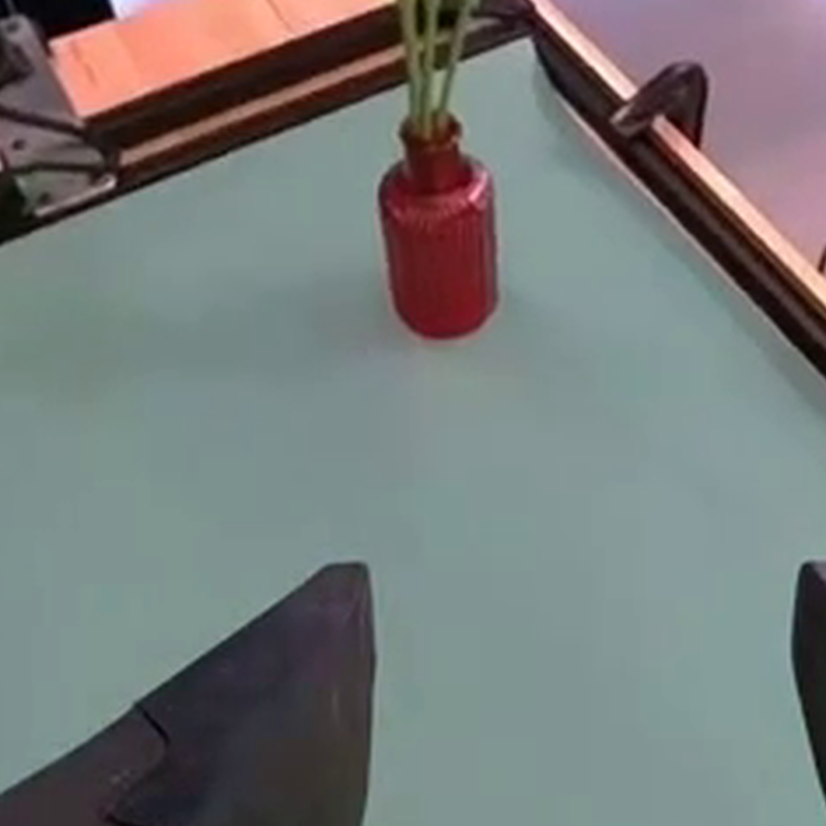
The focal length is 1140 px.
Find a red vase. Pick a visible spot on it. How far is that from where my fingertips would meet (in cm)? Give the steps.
Where the fingertips would meet: pixel (613, 609), depth: about 10.9 cm
Red vase: pixel (435, 187), depth: about 56.5 cm
Ahead = object depth - fingertip depth = 56.5 - 10.9 = 45.6 cm
Right of the fingertips: about -4.4 cm
Down from the fingertips: about -13.2 cm
Distance = sqrt(ahead^2 + right^2 + down^2) = sqrt(45.6^2 + (-4.4)^2 + (-13.2)^2) = 47.7 cm
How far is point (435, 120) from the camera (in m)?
0.547
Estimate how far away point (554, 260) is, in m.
0.665
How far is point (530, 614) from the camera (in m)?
0.536
